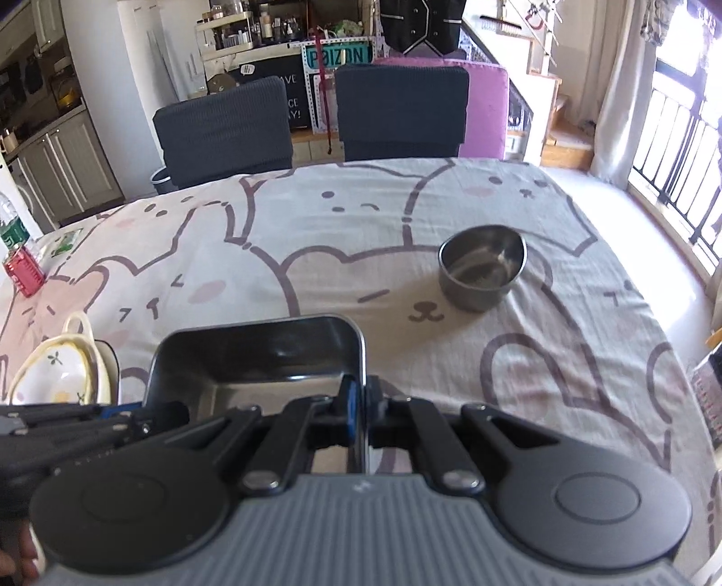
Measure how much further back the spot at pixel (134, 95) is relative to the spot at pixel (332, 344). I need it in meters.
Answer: Approximately 1.187 metres.
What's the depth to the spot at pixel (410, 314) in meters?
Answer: Approximately 0.336 metres.
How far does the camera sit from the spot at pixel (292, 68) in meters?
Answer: Approximately 1.517 metres.
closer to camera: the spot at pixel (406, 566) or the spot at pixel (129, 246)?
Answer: The spot at pixel (406, 566).
